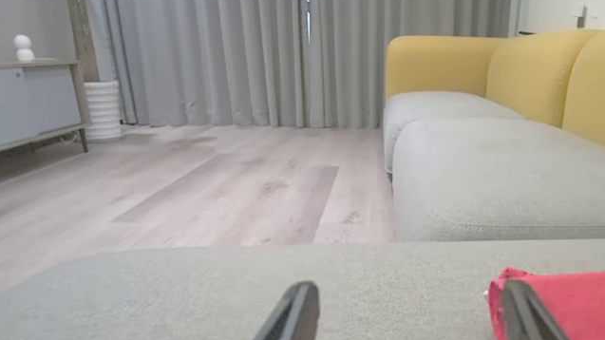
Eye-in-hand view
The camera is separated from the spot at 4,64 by two hundred thirty-eight centimetres.
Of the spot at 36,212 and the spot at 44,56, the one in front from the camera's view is the spot at 36,212.
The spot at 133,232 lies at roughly one hundred sixty-two centimetres from the camera.
